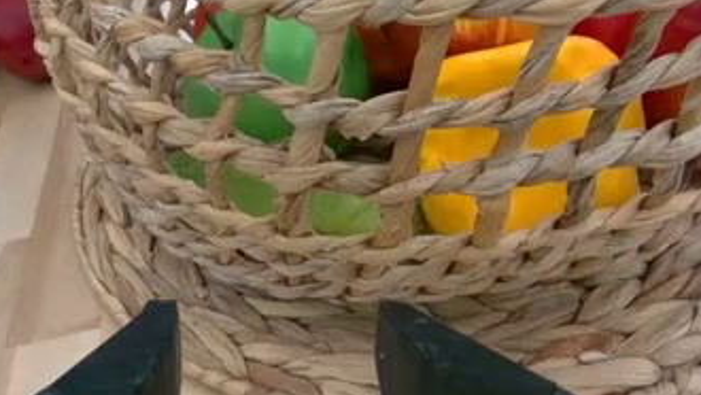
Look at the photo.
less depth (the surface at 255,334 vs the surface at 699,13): surface at 699,13
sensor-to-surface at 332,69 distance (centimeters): 15.6
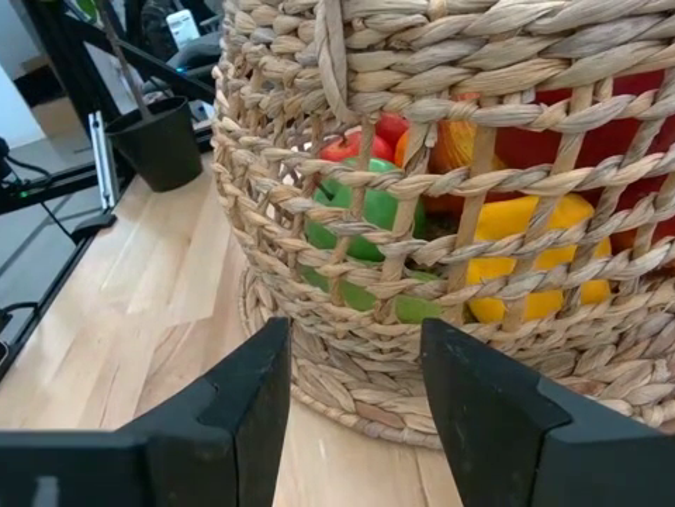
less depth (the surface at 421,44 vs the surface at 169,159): surface at 421,44
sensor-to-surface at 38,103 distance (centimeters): 395.5
